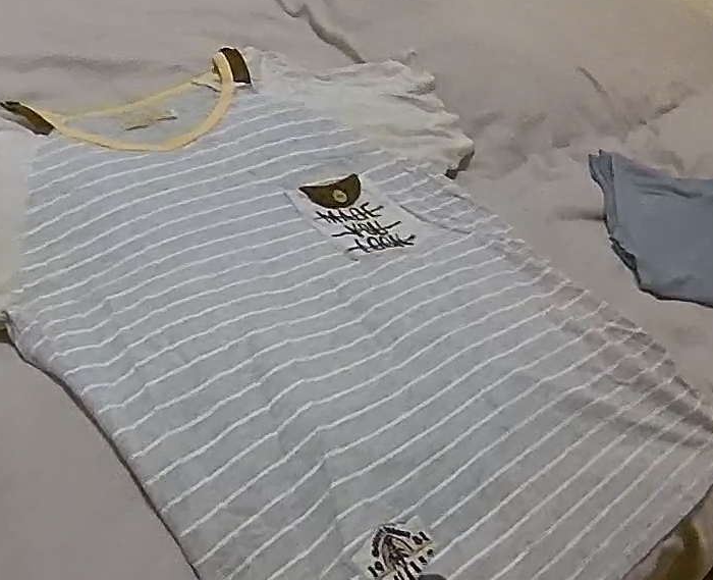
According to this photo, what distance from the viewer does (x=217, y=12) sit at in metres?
0.87

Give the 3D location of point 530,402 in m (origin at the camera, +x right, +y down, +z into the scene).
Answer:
(0.128, 0.077, 0.541)

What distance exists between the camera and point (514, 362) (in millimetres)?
568

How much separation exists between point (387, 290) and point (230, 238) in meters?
0.13

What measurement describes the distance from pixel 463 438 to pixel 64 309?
0.925 feet

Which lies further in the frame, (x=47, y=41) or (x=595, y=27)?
(x=595, y=27)

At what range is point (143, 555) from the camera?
0.38 metres

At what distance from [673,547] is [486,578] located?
18.5 centimetres

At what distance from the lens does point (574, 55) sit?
3.120 ft

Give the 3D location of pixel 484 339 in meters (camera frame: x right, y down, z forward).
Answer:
(0.098, 0.036, 0.578)

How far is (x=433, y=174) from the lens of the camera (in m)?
0.74

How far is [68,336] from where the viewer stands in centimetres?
46.9

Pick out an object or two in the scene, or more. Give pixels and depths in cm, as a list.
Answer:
- blue-and-white striped T-shirt (306, 359): 51.2 cm
- folded blue garment (698, 244): 77.7 cm

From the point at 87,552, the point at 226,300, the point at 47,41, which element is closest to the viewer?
the point at 87,552

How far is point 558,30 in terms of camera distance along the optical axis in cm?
98.3

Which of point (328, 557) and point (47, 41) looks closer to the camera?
point (328, 557)

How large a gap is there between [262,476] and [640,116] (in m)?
0.75

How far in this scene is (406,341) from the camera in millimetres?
553
